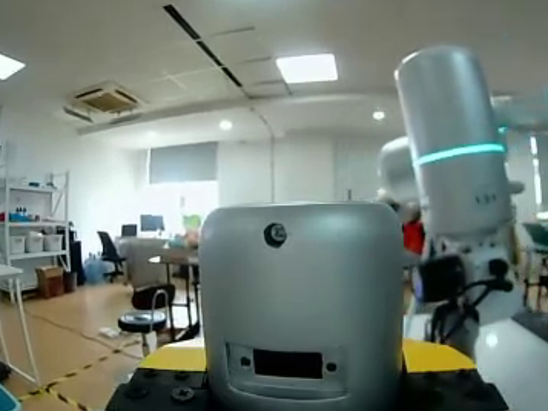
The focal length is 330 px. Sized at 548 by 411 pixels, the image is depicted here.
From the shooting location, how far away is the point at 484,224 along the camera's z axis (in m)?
0.25

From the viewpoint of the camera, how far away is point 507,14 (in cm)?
182.3

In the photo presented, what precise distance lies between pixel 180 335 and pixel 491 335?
2.39 m

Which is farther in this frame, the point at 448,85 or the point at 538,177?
the point at 538,177

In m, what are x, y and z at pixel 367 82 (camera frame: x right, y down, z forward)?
(1.100, -1.496, 3.604)

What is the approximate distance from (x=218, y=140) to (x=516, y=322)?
5136 mm

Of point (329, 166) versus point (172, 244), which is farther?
point (329, 166)

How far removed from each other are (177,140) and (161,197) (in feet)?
3.31

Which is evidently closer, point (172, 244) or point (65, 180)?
point (172, 244)

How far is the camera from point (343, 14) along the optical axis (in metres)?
2.29

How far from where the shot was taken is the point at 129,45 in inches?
101.58

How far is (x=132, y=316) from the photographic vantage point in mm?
1741

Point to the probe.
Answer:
(304, 328)

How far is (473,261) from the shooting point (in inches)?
10.11

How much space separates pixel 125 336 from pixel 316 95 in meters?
3.45

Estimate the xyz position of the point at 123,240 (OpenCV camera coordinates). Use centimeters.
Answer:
(-263.4, 59.7, 523.3)

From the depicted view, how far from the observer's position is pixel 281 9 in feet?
7.43

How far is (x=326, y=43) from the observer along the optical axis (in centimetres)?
278.7
